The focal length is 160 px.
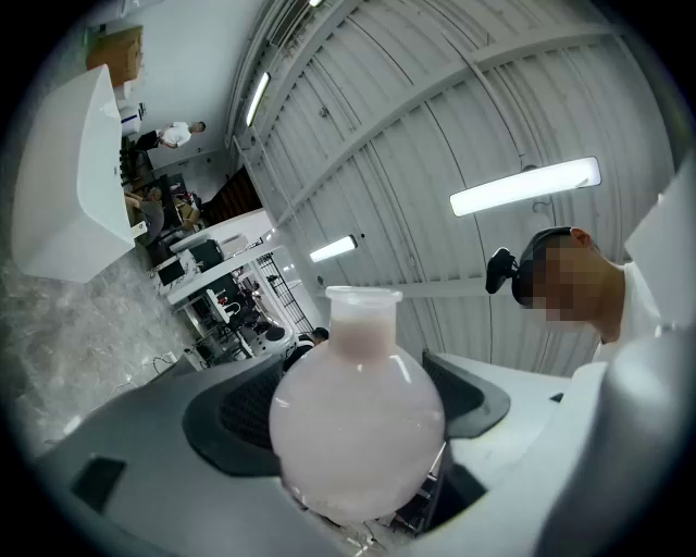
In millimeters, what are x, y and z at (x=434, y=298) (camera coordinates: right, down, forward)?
(1101, 284, 2007)

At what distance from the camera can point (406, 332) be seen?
106.54 inches

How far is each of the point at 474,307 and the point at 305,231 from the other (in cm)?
310.8

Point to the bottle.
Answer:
(356, 419)

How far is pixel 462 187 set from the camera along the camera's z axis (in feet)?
3.919

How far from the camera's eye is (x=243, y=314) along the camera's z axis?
10.290 feet

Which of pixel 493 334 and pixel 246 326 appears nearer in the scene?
pixel 493 334

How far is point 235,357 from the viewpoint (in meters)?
2.762

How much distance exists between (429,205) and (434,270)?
75.0 cm

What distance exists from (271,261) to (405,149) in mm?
8648

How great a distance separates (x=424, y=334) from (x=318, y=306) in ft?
8.695

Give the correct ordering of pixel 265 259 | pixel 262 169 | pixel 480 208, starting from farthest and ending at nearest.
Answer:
pixel 265 259
pixel 262 169
pixel 480 208

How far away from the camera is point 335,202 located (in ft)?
7.548

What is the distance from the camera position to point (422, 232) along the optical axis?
168.8 cm

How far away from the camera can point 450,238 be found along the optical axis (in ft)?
4.978

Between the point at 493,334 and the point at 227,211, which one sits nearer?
the point at 493,334

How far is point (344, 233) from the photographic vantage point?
2501mm

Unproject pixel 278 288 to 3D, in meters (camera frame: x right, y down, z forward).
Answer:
(-3.938, 0.655, 8.631)
